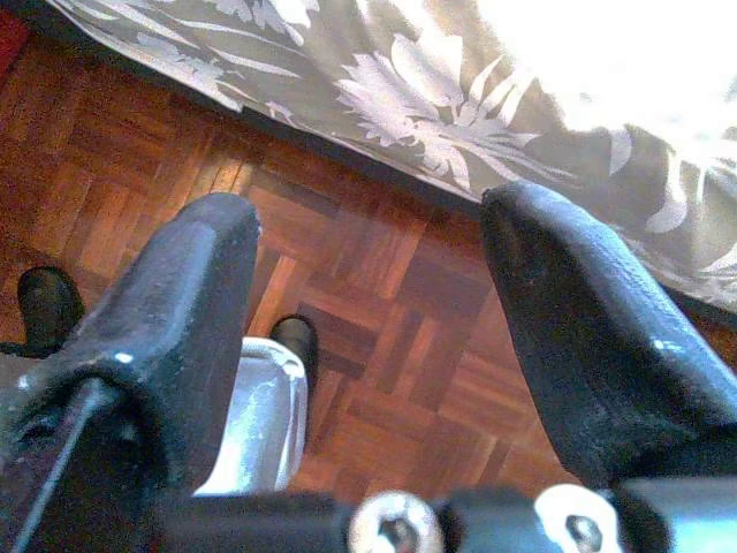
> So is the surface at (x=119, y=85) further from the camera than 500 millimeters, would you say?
yep
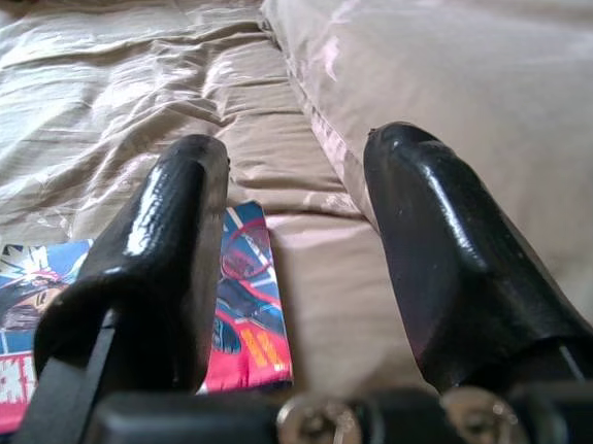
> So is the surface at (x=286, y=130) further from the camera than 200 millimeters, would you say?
yep
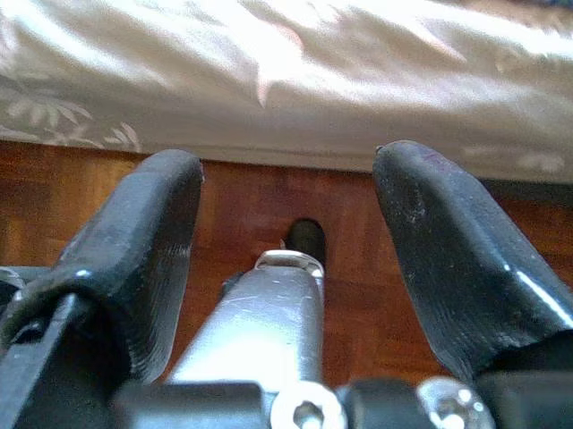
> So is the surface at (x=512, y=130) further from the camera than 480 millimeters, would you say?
nope
